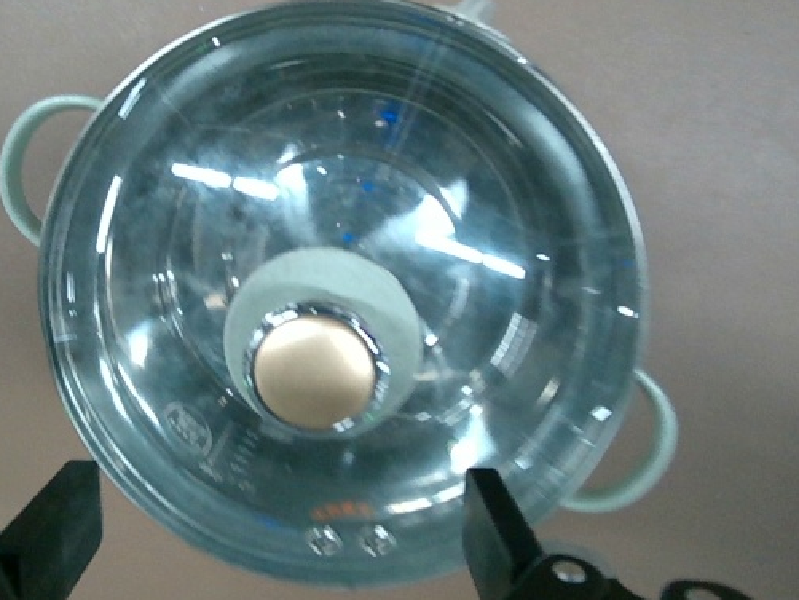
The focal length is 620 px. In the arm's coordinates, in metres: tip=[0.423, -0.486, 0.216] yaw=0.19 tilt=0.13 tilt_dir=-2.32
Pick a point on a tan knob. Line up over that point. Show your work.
Tan knob: at (314, 377)
Spot straight below the gripper: (341, 308)
Error right in the image ≈ 0.006 m (measured parallel to the ground, though from here the point appears left of the landing spot)
Error up in the image ≈ 0.025 m (measured parallel to the ground, though from here the point appears below the landing spot)
Image right, in the arm's axes = (cos(yaw), sin(yaw)) = (cos(0.19), sin(0.19)) = (0.982, 0.189)
Image up, in the arm's axes = (-sin(yaw), cos(yaw)) = (-0.189, 0.982)
Move = error right × image right + error up × image up = 0.006 × (0.982, 0.189) + 0.025 × (-0.189, 0.982) = (0.001, 0.026) m
Target = tip + move = (0.423, -0.486) + (0.001, 0.026) = (0.424, -0.460) m
Distance to move = √(0.001² + 0.026²) = 0.026 m
Already lined up (within 0.02 m)? 0.026 ≥ 0.02, so no
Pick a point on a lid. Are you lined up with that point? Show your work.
Lid: at (343, 254)
Spot straight below the gripper: (341, 308)
Error right in the image ≈ 0.013 m
Error up in the image ≈ 0.059 m
Image right, in the arm's axes = (cos(yaw), sin(yaw)) = (cos(0.19), sin(0.19)) = (0.982, 0.189)
Image up, in the arm's axes = (-sin(yaw), cos(yaw)) = (-0.189, 0.982)
Move = error right × image right + error up × image up = 0.013 × (0.982, 0.189) + 0.059 × (-0.189, 0.982) = (0.002, 0.060) m
Target = tip + move = (0.423, -0.486) + (0.002, 0.060) = (0.425, -0.426) m
Distance to move = √(0.002² + 0.060²) = 0.060 m
Lined up (within 0.02 m)? 0.060 ≥ 0.02, so no
